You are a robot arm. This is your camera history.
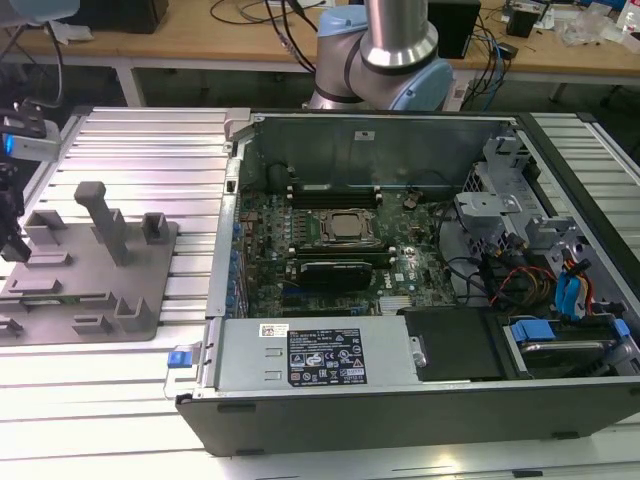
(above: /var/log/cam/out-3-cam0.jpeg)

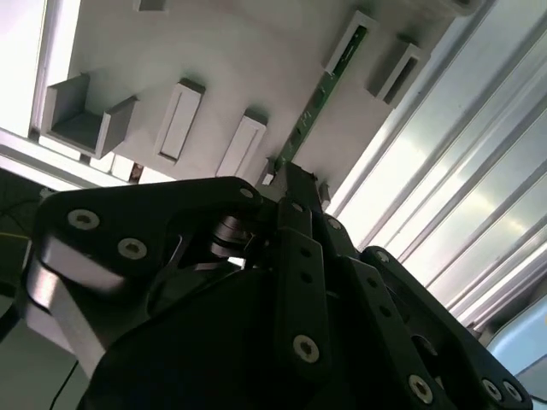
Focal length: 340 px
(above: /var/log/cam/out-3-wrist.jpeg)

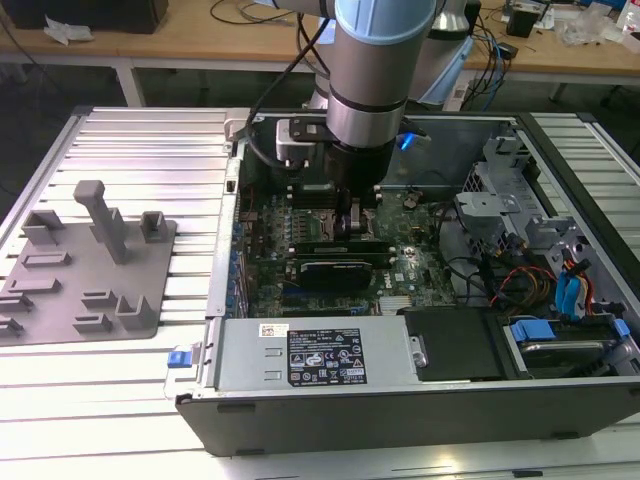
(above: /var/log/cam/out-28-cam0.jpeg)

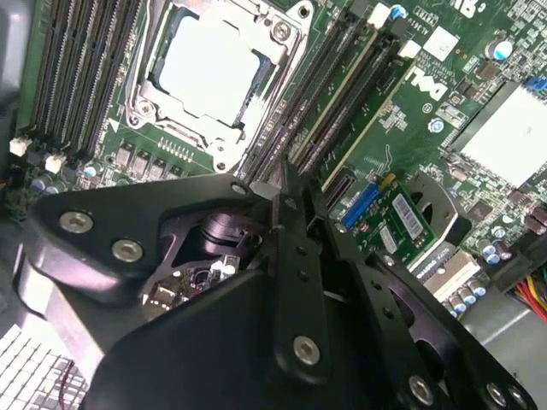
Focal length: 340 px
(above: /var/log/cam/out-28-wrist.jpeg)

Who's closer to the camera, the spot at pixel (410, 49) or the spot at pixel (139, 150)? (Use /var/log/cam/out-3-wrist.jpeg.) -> The spot at pixel (410, 49), by the look of it.
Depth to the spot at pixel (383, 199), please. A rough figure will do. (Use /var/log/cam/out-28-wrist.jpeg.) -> 7 inches, roughly.
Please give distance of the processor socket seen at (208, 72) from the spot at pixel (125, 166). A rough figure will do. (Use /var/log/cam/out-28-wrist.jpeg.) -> 3 inches or so.
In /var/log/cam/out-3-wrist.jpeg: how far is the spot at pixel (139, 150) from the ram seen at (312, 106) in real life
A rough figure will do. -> I get 5 inches.
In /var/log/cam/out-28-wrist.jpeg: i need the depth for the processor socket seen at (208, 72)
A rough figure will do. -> Close to 7 inches.
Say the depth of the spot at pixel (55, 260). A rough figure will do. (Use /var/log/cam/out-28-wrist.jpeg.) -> Its depth is about 3 inches.
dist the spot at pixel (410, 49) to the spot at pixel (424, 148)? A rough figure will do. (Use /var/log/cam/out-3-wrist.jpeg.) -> About 3 inches, straight-line.
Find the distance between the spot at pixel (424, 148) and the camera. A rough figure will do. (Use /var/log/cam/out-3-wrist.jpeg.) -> About 10 inches from the camera.
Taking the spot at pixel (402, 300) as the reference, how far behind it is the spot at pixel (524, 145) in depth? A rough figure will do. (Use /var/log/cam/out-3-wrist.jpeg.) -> It's 6 inches farther away.
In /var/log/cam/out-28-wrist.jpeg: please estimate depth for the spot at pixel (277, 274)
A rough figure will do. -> Looks like 3 inches.
